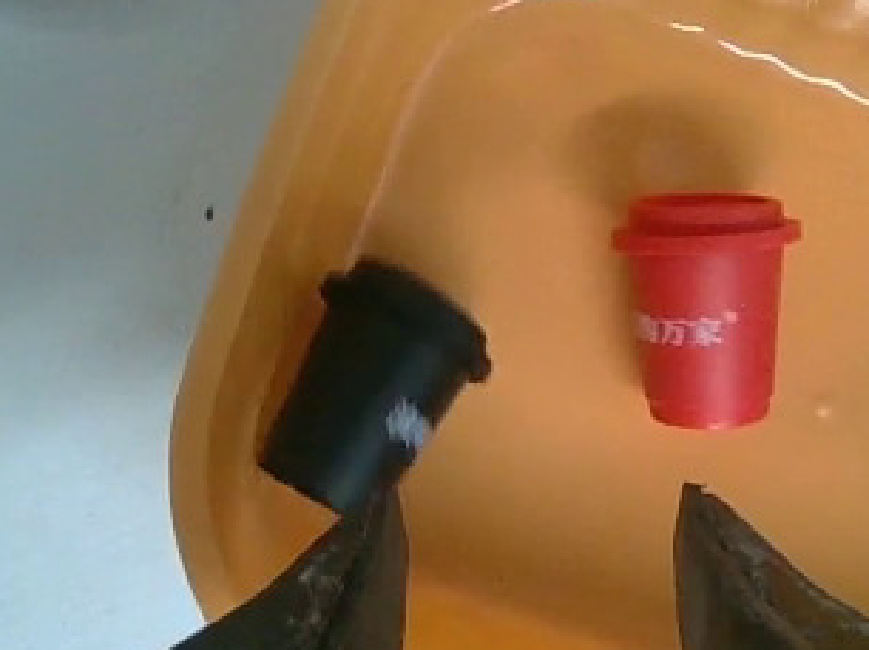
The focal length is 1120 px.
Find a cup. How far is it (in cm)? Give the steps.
Location: (705, 251)
Opposite edges: (705, 194), (705, 427)
Size in the image = 427 − 194 = 233 px
Real size ≈ 4.4 cm
Depth = focal length × real size ÷ size in the image = 1120 × 4.4 ÷ 233 = 21.2 cm
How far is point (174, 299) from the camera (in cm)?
22.9
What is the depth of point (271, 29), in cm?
23.0
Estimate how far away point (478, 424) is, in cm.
23.2
